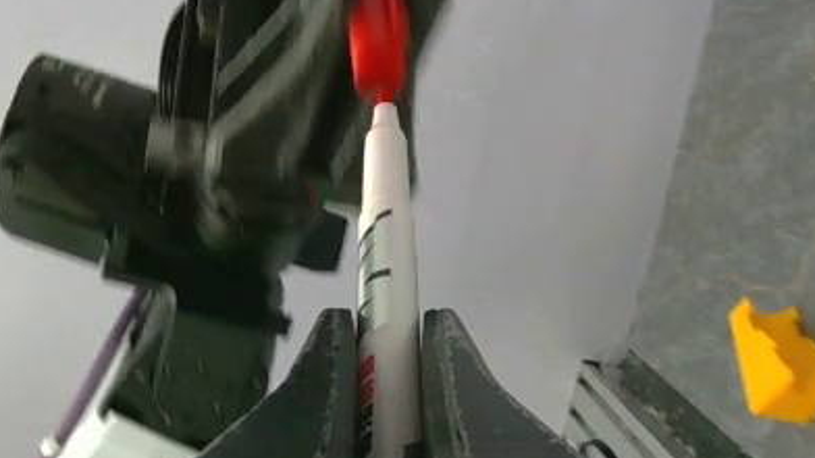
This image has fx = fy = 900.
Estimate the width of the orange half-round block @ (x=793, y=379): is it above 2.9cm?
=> Yes
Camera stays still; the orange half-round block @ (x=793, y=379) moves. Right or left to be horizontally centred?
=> left
